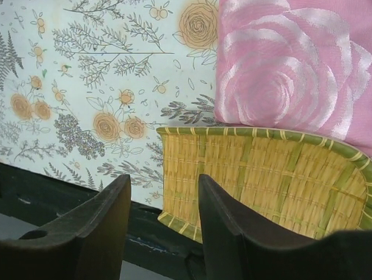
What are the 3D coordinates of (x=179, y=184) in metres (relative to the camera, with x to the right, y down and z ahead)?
(-0.008, 0.050, 0.332)

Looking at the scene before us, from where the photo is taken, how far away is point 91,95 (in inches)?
13.85

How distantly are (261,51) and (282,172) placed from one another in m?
0.123

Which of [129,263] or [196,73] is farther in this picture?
[129,263]

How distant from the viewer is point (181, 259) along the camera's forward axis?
0.420 m

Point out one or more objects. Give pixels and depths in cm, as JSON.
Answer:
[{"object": "pink rose placemat", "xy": [298, 65], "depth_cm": 25.0}, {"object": "bamboo tray", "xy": [269, 184], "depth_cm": 31.1}]

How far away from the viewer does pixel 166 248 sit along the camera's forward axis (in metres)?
0.422

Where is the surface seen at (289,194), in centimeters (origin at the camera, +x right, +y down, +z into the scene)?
(10.7, 5.7, 30.8)

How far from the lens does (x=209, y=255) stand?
110 mm

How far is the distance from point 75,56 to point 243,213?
0.310 metres

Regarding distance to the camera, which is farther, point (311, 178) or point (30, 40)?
point (30, 40)

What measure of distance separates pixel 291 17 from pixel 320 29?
2.4 centimetres

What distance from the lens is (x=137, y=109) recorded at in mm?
337

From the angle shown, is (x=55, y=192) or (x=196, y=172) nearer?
(x=196, y=172)

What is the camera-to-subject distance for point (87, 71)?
0.340 meters

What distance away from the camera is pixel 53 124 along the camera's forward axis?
15.59 inches

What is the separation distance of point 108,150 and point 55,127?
0.089 metres

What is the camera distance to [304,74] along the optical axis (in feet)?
0.824
